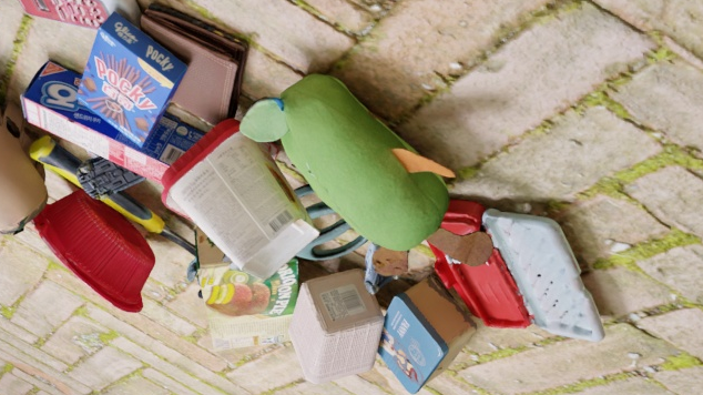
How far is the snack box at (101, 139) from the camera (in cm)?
108.8
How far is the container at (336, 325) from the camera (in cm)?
119.7
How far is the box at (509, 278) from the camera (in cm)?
101.9
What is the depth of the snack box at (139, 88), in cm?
98.1
